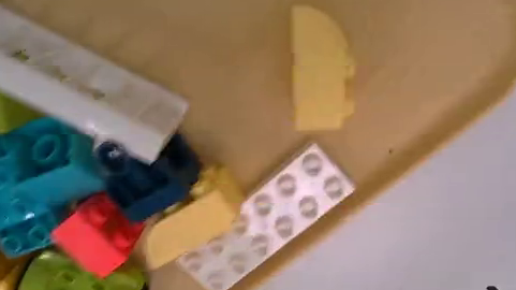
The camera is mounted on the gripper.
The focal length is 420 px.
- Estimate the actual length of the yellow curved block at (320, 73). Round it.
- 5 cm.
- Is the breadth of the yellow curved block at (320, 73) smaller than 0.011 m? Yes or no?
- No.
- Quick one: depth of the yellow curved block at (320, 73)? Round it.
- 17 cm.
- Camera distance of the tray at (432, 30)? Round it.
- 19 cm.
